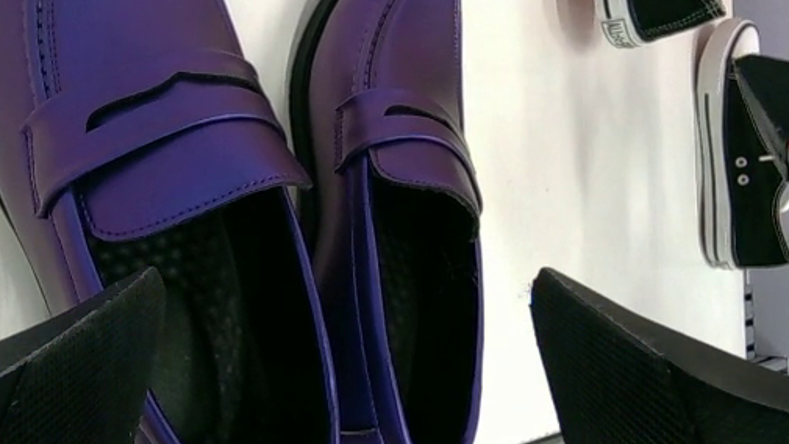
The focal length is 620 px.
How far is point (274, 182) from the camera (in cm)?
19.7
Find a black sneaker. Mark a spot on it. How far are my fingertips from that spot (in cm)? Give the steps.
Where the fingertips would meet: at (347, 289), depth ≈ 14.9 cm
Black sneaker: at (746, 194), depth ≈ 58.5 cm
Forward = object depth - fingertip depth = 58.5 - 14.9 = 43.6 cm
Right of the fingertips ≈ 37.4 cm
Down from the fingertips ≈ -3.7 cm
Straight-line distance = √(forward² + right² + down²) = √(43.6² + 37.4² + (-3.7)²) = 57.6 cm
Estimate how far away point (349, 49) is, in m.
0.296
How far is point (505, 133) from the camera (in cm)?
43.2
